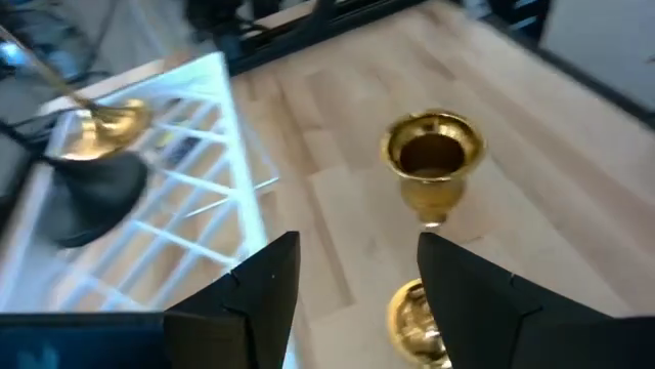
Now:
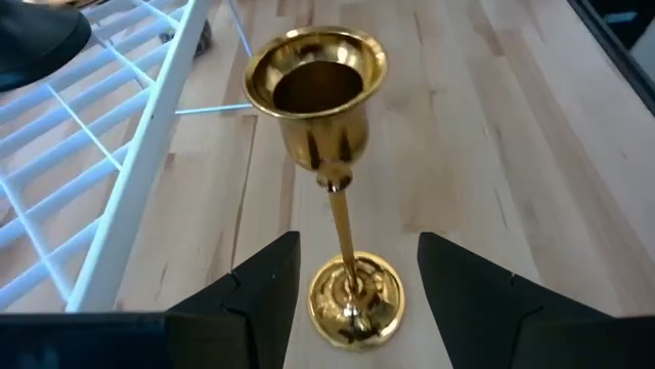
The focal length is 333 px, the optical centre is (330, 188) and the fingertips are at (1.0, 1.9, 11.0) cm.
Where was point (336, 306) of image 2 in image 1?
[420, 330]
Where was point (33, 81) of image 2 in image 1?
[115, 223]
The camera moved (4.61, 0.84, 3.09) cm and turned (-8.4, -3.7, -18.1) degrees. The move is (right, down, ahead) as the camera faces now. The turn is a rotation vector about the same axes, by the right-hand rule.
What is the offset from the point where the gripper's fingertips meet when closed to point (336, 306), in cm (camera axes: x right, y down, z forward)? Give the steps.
Same point in image 1: (420, 330)
Lens distortion: small
With the camera's turn undone = (420, 330) rotated by (8.4, 3.7, 18.1) degrees = (398, 301)
Parallax in x = 398 - 336 = 62 px
Pixels from centre = 398 - 330 = 68 px
Depth = (focal length · move right - pixels from centre · move ahead) / parallax = (333 · 4.61 - 68 · 3.09) / 62 = (1535.13 - 210.12) / 62 = 1325.01 / 62 = 21.4 cm
Right of the camera = (x - centre x) · depth / focal length = (336 - 330) · 21.4 / 333 = 0.4 cm
Down from the camera = (y - centre y) · depth / focal length = (306 - 188) · 21.4 / 333 = 7.6 cm
From the fingertips = (right, down, depth) - fingertips = (0.4, 7.6, 21.4) - (1.0, 1.9, 11.0) = (-0.6, 5.7, 10.4) cm
Would closing now pinch that exact spot? no
